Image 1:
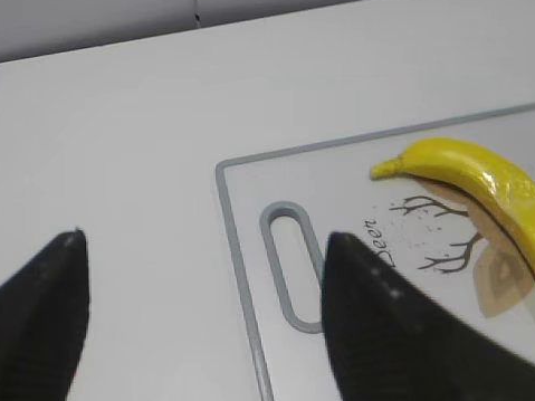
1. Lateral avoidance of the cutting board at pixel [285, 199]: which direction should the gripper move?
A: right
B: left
B
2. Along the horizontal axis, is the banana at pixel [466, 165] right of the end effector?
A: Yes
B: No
A
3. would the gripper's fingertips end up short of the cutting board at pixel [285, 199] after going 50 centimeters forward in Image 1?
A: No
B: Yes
A
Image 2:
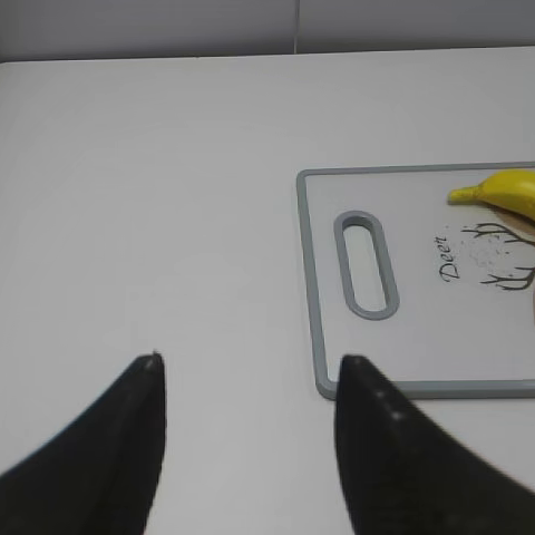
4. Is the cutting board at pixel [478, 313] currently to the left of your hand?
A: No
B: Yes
A
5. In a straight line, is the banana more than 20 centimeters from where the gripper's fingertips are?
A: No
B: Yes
B
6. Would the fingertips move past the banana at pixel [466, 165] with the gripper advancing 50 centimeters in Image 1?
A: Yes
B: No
A
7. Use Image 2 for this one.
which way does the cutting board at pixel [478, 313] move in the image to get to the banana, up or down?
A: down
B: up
B
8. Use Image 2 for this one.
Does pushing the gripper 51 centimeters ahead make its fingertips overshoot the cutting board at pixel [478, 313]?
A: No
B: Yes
B
